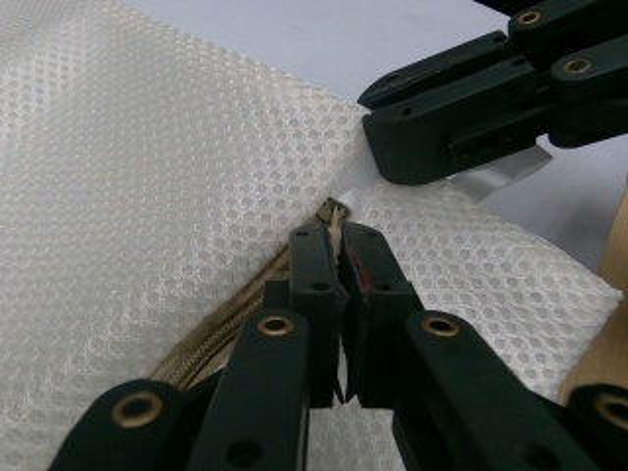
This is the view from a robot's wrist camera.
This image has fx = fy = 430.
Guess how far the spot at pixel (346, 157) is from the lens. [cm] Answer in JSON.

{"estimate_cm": 12.1}

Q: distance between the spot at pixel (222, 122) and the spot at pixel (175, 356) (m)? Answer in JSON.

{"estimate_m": 0.068}

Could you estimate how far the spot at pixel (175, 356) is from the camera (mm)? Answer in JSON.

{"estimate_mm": 99}

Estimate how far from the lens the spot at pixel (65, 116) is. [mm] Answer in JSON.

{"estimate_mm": 172}

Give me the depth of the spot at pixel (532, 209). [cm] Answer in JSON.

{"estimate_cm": 20.2}

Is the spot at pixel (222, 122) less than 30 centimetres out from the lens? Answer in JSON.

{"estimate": true}

